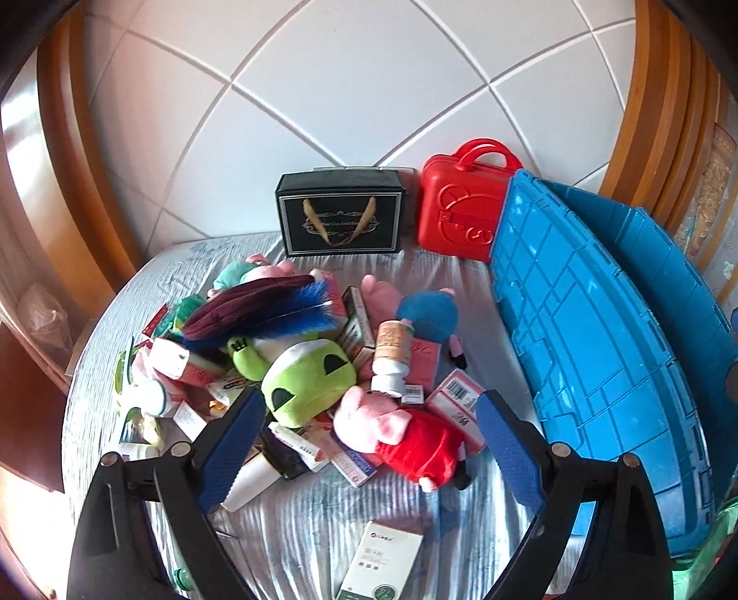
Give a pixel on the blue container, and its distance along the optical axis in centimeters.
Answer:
(595,351), 24.1 centimeters

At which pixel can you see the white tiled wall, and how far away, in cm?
(350, 83), 50.1 cm

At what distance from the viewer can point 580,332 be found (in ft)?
0.887

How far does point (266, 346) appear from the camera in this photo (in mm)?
406

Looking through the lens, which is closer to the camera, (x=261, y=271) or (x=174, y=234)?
(x=261, y=271)

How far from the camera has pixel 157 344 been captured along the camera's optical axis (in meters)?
0.362

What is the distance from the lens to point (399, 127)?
58.3 cm

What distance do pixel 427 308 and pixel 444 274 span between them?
201 millimetres

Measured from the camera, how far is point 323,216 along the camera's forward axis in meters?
0.613

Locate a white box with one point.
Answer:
[383,561]

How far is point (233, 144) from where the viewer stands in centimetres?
58.4

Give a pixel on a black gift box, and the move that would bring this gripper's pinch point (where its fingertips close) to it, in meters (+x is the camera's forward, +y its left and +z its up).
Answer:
(341,217), offset (0.486, 0.061, 0.235)

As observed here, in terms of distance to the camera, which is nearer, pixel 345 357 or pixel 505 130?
pixel 345 357

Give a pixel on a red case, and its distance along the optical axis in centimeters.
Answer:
(461,203), 57.6 centimeters

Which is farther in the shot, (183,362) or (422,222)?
(422,222)

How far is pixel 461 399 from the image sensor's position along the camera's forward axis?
1.288 ft

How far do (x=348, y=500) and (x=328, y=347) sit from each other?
8.85 inches

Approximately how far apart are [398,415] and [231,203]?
0.712 meters

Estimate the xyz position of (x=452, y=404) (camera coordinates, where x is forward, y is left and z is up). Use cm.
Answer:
(38.8, -12.3, -14.3)

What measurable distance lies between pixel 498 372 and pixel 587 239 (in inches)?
11.42

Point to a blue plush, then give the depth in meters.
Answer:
[429,318], 0.469 meters

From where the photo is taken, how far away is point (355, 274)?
64.0 centimetres

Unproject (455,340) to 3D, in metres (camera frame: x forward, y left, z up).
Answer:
(0.482, -0.152, -0.060)
